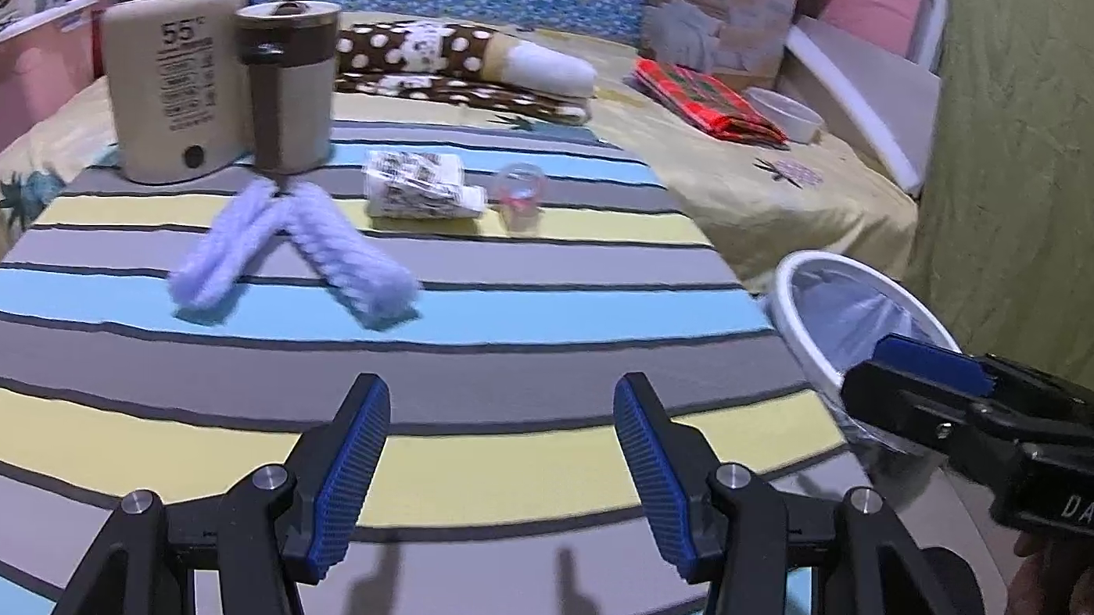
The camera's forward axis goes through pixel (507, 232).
Q1. Roughly where is the crumpled white printed wrapper relative to the camera, in centimeters? Use x right, y down, z forward for the axes and give x, y, z.
A1. (-5.6, -4.1, 31.7)

Q2. What are the camera-frame x, y, z coordinates of the cream electric kettle, in centimeters? The axes are x right, y down, z forward.
A2. (-25.3, -13.3, 29.4)

